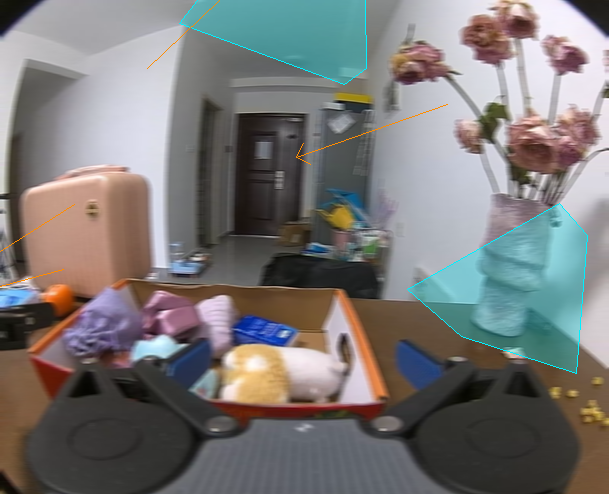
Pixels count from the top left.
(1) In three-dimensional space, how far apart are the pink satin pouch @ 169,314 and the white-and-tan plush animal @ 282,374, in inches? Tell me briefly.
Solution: Estimated: 5.5 in.
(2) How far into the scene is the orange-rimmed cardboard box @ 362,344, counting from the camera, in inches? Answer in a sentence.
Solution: The camera is 10.2 in from the orange-rimmed cardboard box @ 362,344.
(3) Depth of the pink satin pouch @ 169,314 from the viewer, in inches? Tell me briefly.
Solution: Roughly 11.0 in from the viewpoint.
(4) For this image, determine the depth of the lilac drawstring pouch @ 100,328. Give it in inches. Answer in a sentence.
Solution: The camera is 9.6 in from the lilac drawstring pouch @ 100,328.
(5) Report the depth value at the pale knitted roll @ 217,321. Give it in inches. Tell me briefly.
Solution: About 12.7 in from the camera.
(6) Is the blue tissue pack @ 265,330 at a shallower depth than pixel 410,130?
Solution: Yes.
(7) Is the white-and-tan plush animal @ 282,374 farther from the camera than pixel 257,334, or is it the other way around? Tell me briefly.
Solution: Probably pixel 257,334.
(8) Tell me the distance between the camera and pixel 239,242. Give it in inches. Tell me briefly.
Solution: 170.6 in.
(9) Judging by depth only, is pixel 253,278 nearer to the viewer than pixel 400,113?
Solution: No.
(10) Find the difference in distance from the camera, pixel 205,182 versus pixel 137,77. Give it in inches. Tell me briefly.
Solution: by 60.7 in
